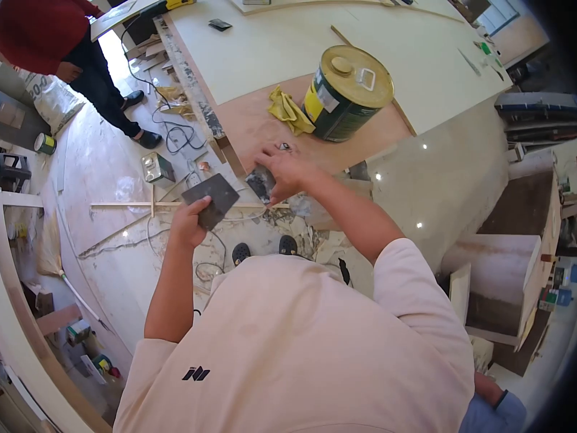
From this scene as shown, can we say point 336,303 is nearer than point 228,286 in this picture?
Yes

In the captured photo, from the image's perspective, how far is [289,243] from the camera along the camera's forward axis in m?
1.296

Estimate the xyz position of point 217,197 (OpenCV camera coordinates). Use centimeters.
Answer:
(-15.2, -4.2, 45.8)

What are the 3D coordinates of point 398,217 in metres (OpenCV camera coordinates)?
(0.756, 0.004, 1.392)

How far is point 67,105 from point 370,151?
230.6 centimetres

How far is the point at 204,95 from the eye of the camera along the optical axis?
0.524 m

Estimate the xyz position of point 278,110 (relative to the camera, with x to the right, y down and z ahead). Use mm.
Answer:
(-21, -275, 530)

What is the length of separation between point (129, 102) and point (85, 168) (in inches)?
23.86

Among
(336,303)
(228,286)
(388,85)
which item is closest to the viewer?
(336,303)

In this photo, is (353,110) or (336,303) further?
(353,110)

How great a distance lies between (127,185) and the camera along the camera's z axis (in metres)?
1.151

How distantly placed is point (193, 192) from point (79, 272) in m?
1.645

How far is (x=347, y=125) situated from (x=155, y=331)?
1.859ft

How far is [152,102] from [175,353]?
5.475 ft

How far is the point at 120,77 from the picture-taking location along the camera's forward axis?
1.224m

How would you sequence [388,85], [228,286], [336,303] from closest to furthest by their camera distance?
[336,303] < [228,286] < [388,85]

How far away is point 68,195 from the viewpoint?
1.082 m

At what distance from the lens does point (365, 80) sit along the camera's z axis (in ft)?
1.202

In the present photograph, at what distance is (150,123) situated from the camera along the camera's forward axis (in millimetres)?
1211

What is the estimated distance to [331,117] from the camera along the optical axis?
0.450 metres

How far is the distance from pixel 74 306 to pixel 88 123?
1559 millimetres

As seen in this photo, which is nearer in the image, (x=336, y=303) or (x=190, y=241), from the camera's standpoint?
(x=336, y=303)

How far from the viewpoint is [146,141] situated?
1.187 metres
